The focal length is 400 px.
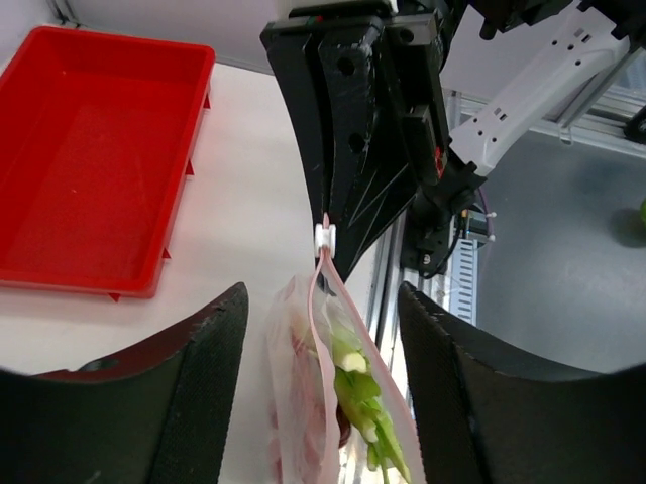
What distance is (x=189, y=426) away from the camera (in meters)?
0.088

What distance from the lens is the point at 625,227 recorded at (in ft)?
2.199

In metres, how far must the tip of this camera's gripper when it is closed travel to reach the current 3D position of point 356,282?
0.418

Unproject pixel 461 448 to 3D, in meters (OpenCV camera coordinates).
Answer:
(0.029, 0.044, 0.084)

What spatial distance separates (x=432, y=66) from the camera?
16.3cm

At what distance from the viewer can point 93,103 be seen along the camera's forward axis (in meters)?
0.658

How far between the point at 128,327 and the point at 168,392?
0.479m

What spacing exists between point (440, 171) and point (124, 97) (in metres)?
0.653

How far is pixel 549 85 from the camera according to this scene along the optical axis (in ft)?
1.393

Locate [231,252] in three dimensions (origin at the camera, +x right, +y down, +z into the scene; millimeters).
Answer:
(-135, 11, 561)

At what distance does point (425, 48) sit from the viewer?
0.154m

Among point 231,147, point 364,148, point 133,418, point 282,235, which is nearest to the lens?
point 133,418

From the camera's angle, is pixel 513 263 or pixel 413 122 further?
pixel 513 263

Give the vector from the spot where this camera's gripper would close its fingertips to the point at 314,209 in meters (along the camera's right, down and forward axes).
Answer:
(-0.004, -0.036, 0.056)

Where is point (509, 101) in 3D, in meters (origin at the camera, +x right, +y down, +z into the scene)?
(0.209, -0.164, 0.447)

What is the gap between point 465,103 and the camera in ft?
2.518

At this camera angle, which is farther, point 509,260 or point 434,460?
point 509,260

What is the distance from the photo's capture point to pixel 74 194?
573mm

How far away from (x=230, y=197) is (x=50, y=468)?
57.5 centimetres

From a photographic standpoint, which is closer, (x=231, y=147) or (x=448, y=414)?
(x=448, y=414)

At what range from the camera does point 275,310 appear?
1.694 feet

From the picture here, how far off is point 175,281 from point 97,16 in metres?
0.619

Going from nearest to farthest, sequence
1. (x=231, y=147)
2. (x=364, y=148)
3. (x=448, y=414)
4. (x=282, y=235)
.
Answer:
(x=448, y=414) → (x=364, y=148) → (x=282, y=235) → (x=231, y=147)

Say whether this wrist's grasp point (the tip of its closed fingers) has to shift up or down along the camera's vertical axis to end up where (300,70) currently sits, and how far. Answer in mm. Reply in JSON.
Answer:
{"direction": "up", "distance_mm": 92}

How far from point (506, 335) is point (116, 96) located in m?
0.732

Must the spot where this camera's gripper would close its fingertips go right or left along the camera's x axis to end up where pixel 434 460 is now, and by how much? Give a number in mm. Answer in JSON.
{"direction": "right", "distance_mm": 31}

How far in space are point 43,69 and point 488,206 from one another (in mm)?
764
